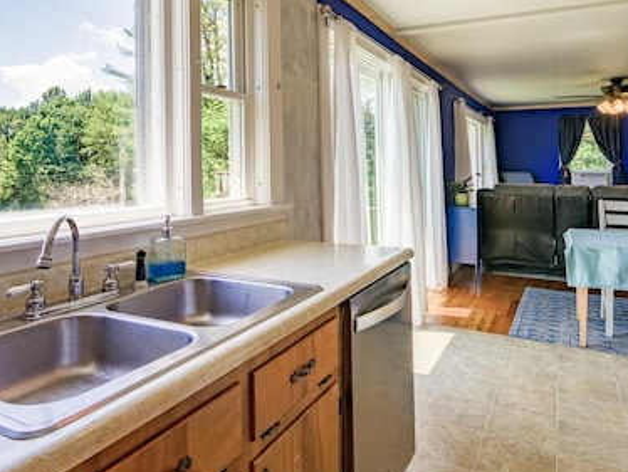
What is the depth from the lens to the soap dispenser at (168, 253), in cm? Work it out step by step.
Opposite edges: (166, 215), (166, 282)
True size across the view ≈ 20.4 cm
Size in the image = 282 − 215 = 67 px
Focal length ≈ 490 px
Distance from the camera = focal length × true size ÷ size in the image = 490 × 20.4 ÷ 67 = 149.2 cm
